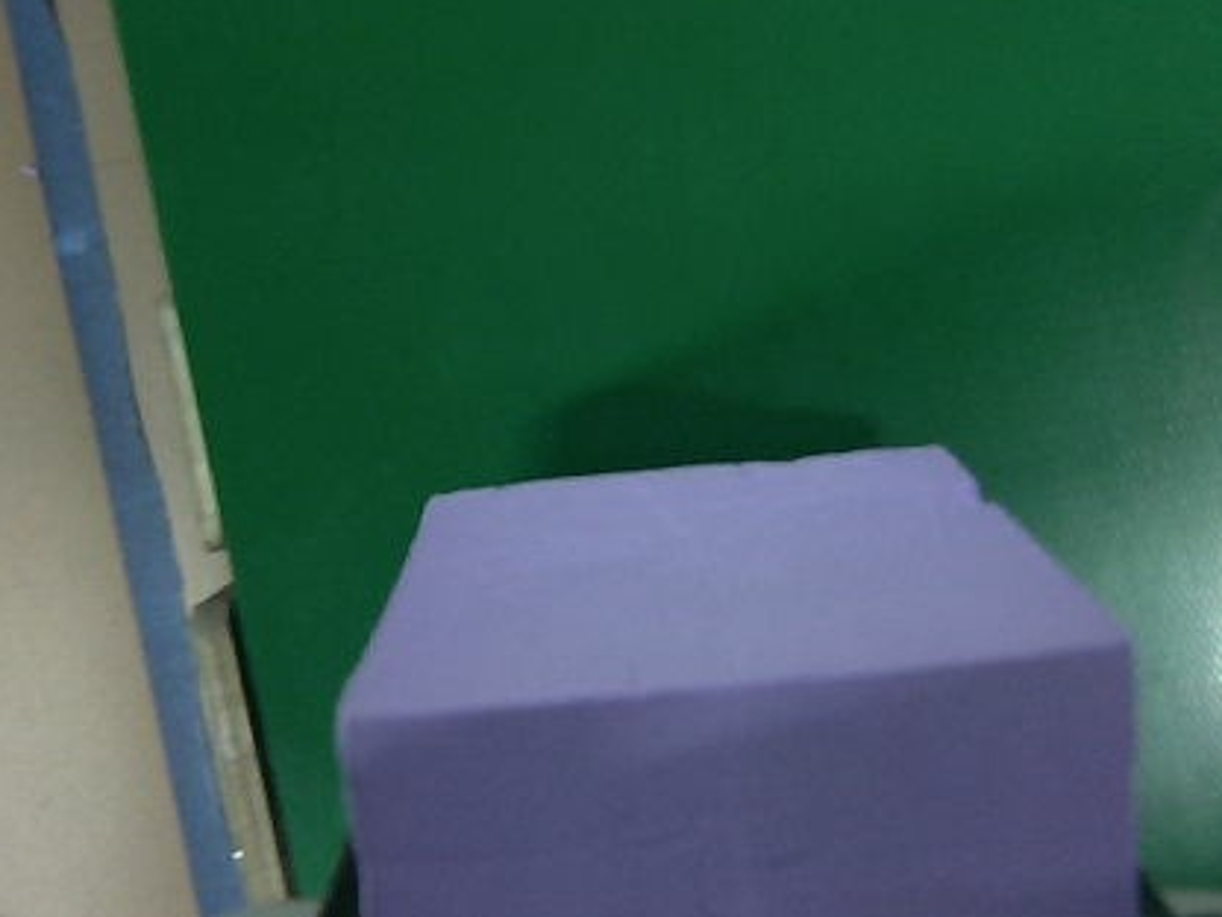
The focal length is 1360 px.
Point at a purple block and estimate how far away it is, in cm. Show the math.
Pixel: (747, 745)
Edge pixels: (342, 740), (1129, 740)
Apparent size = 1129 - 342 = 787 px
True size: about 6.3 cm
Depth = focal length * true size / apparent size = 1360 * 6.3 / 787 = 10.9 cm
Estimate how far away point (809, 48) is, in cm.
16.3
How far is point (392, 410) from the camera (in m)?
0.168
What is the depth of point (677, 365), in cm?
16.6
